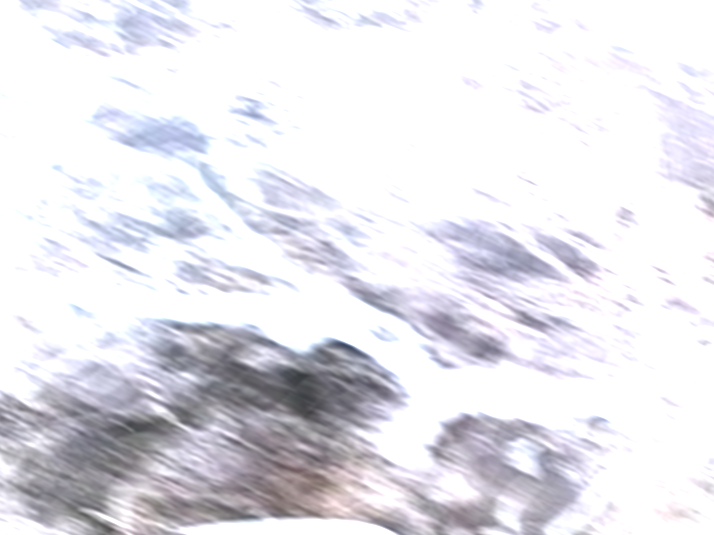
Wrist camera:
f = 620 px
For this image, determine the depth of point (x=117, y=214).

about 114 mm

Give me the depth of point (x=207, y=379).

about 109 mm

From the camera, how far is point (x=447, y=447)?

about 115 mm

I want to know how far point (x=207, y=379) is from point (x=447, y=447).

about 48 mm

